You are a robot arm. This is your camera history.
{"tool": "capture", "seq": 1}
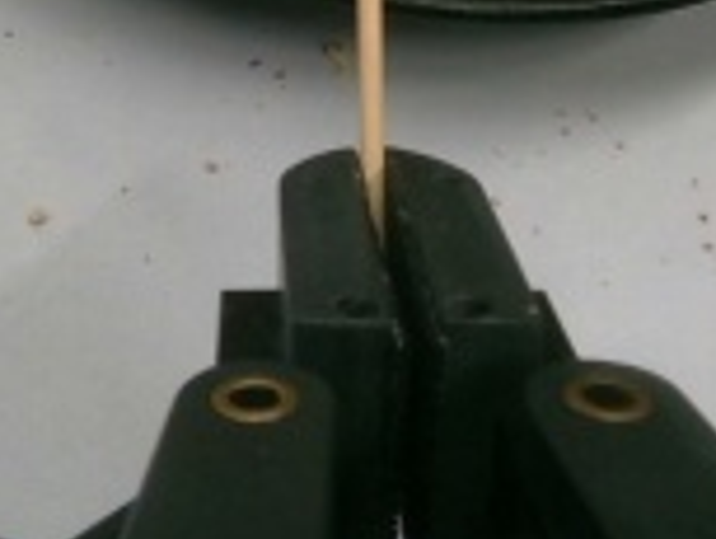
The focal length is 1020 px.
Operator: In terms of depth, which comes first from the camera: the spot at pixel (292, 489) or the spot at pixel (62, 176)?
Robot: spot at pixel (292, 489)
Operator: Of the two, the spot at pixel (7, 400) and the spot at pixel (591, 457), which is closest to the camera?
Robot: spot at pixel (591, 457)
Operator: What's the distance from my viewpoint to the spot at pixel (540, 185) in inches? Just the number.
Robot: 6.5
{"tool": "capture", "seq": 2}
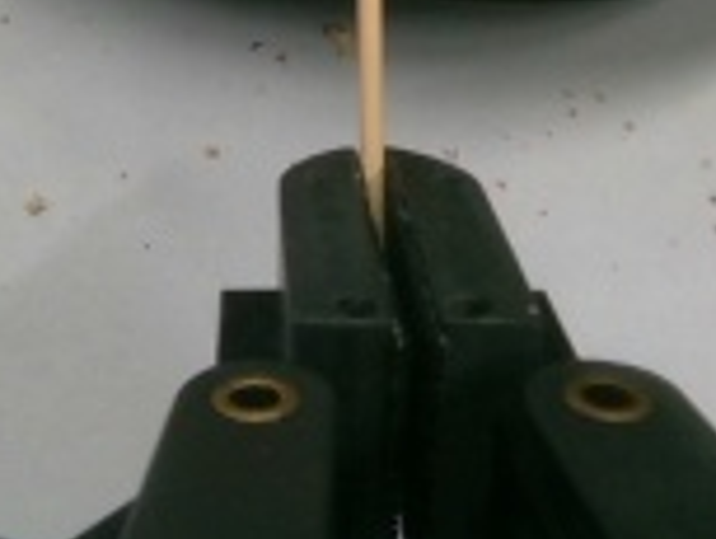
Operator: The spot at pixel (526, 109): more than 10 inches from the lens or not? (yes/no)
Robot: No.
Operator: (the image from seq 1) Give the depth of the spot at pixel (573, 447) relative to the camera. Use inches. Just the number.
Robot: 2.7
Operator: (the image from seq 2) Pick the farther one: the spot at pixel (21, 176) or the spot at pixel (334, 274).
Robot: spot at pixel (21, 176)
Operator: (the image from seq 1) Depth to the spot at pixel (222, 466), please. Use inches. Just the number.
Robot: 2.6
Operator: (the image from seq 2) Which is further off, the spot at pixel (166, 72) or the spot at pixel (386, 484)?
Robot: spot at pixel (166, 72)
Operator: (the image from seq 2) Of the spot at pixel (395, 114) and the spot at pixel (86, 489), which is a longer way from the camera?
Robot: spot at pixel (395, 114)
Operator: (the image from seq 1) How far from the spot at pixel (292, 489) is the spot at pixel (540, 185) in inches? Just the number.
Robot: 4.3
